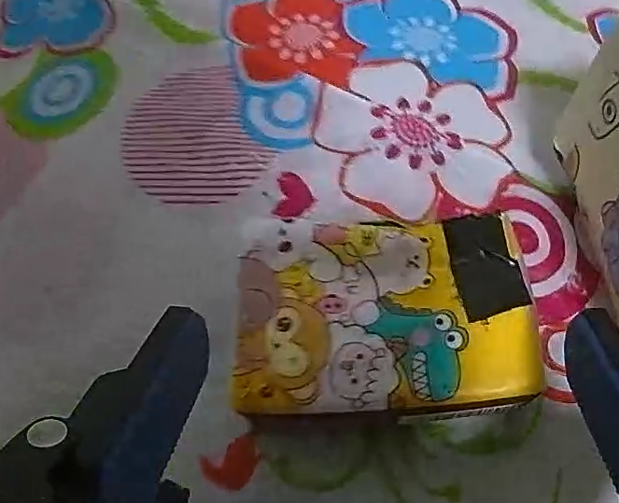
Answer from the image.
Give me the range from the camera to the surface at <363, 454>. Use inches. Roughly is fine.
6

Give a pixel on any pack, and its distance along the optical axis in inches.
<386, 321>, 5 inches

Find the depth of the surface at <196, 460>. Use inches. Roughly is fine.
6

